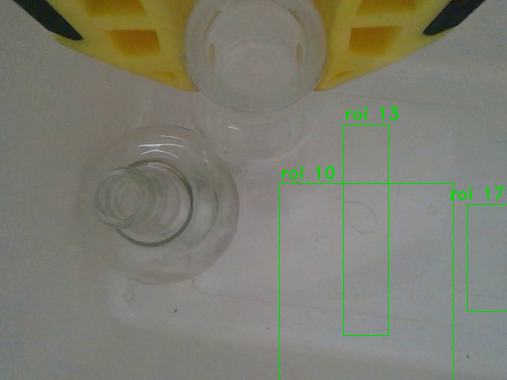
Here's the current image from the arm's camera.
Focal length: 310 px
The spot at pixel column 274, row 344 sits 7.5 inches from the camera.
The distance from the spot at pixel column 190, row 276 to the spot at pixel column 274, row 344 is 2.7 inches.
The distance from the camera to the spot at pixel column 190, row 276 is 7.6 inches.
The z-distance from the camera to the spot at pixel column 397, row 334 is 7.4 inches.
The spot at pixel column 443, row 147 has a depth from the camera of 7.7 inches.
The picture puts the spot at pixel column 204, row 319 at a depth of 7.7 inches.
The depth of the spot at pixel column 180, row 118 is 8.0 inches.
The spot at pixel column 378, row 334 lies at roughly 7.4 inches from the camera.
